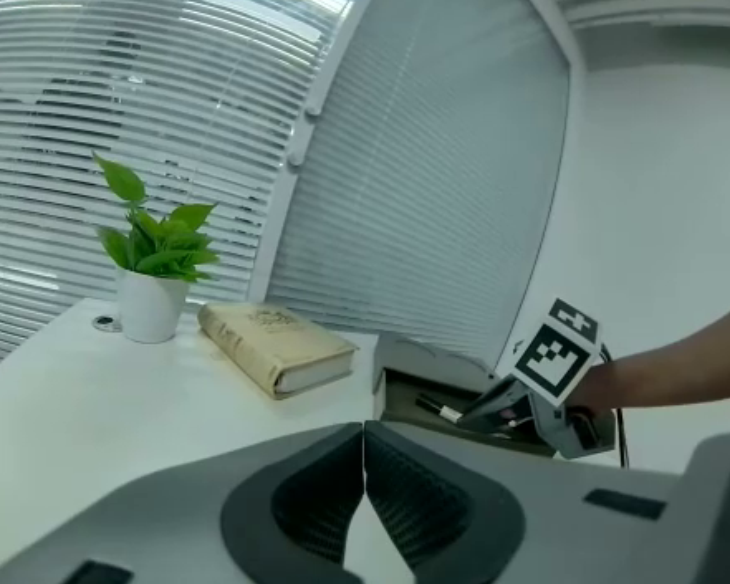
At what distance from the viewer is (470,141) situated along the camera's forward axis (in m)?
0.659

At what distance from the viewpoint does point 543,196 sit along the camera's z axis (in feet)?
3.086

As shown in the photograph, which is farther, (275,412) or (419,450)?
(275,412)

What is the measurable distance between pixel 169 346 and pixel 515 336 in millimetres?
1244

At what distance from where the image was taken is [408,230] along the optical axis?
63.0cm

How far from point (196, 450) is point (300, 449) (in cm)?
15.4

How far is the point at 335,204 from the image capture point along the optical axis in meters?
0.521

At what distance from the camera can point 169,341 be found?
0.961ft

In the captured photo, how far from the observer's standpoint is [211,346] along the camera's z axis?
32.3 cm

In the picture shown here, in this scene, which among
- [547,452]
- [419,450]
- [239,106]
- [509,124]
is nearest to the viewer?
[419,450]

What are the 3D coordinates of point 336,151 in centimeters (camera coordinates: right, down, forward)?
(-5.9, -29.8, 49.0)

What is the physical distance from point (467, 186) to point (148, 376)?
2.745ft

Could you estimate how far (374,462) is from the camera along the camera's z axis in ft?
0.299

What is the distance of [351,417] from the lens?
0.884 ft

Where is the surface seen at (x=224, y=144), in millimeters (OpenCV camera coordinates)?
(-250, -267, 381)

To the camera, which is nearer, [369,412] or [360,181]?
[369,412]

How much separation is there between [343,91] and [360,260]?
380 mm

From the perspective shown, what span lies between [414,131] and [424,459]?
2.236ft

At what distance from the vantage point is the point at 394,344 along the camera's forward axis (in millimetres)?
447

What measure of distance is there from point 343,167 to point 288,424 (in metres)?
0.491

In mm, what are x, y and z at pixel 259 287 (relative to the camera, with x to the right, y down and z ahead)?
(-205, -11, 462)

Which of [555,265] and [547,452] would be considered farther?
[555,265]

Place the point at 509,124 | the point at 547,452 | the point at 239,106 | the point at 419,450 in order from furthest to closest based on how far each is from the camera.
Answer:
the point at 509,124, the point at 239,106, the point at 547,452, the point at 419,450
